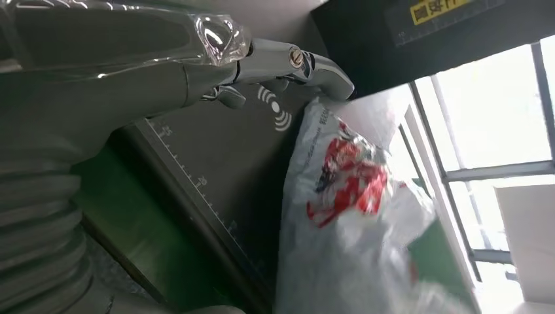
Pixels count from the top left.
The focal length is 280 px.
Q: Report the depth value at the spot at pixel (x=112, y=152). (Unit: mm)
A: 186 mm
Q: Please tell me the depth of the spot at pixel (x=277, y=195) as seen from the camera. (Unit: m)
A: 0.261 m
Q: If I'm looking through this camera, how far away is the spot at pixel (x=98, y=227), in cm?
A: 17.6 cm
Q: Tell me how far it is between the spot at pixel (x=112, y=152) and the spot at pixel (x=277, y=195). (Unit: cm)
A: 13.8 cm
